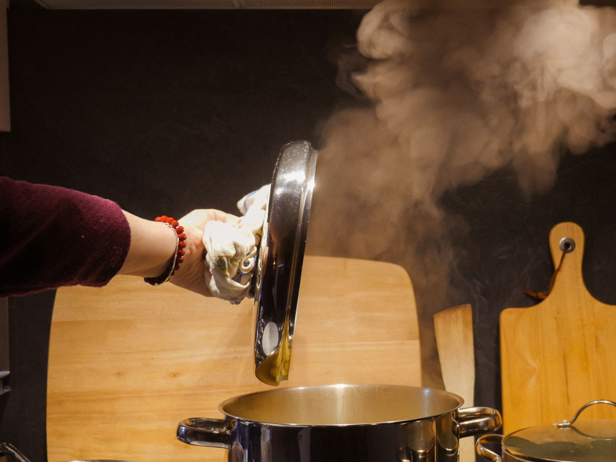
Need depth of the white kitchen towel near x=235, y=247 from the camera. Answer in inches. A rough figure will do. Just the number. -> 30
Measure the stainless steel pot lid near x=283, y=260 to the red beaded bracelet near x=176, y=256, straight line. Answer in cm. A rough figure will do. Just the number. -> 12
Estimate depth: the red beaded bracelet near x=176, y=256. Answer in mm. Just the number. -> 793
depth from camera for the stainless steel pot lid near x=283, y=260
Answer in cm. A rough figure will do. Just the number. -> 74
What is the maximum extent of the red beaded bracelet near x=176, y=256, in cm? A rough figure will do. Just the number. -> 6
